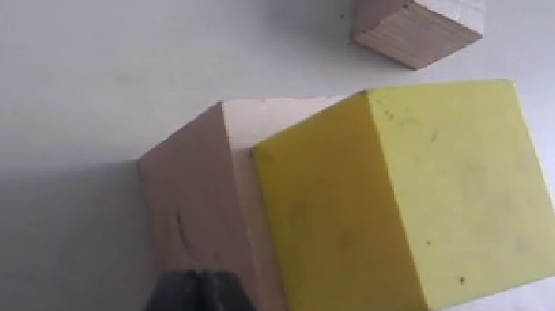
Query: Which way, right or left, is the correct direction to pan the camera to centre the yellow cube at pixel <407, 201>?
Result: right
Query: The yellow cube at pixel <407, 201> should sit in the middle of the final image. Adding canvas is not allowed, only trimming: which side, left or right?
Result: left
